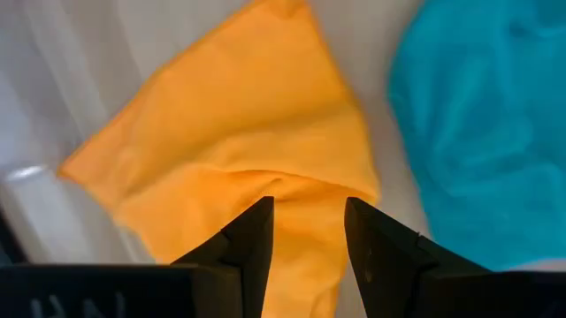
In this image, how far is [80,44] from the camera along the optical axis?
0.257 m

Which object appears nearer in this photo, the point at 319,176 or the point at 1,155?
the point at 319,176

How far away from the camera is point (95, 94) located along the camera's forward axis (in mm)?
271

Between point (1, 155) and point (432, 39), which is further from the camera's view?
point (1, 155)

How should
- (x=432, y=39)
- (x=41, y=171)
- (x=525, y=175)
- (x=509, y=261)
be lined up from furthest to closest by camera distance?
1. (x=41, y=171)
2. (x=509, y=261)
3. (x=525, y=175)
4. (x=432, y=39)

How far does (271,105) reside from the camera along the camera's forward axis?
0.246 metres

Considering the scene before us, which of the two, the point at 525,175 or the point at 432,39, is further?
the point at 525,175

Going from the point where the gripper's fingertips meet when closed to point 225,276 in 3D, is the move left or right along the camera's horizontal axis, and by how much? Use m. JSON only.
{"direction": "left", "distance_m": 0.021}

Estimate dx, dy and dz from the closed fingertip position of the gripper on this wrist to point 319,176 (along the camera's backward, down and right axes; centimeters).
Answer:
(-12.6, -0.7, 1.8)

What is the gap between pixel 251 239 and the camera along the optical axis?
0.230 feet

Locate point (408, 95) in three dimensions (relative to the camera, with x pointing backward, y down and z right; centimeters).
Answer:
(-21.0, -4.9, 9.0)

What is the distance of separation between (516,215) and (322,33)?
0.726 ft

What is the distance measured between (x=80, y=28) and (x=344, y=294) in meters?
0.358

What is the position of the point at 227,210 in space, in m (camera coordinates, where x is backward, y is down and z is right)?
(-0.287, 0.049, -0.058)

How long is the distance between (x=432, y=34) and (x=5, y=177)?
450mm

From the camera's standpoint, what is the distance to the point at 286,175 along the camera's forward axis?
25.1cm

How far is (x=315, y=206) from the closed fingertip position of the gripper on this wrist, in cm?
15.4

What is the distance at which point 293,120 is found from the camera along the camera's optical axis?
0.238m

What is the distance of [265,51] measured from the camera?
0.232 m

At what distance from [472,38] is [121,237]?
1.255 feet

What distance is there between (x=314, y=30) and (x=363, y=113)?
2.99 inches

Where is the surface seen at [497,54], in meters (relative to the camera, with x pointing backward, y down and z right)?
(-0.201, -0.077, 0.151)

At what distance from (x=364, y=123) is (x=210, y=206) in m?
0.167

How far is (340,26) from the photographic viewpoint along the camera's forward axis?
22.0 centimetres

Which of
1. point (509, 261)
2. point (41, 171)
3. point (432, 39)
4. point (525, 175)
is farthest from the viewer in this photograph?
point (41, 171)

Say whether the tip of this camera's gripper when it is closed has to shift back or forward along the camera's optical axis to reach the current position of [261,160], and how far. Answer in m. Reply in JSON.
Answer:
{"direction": "forward", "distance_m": 0.130}

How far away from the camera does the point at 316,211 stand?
263 millimetres
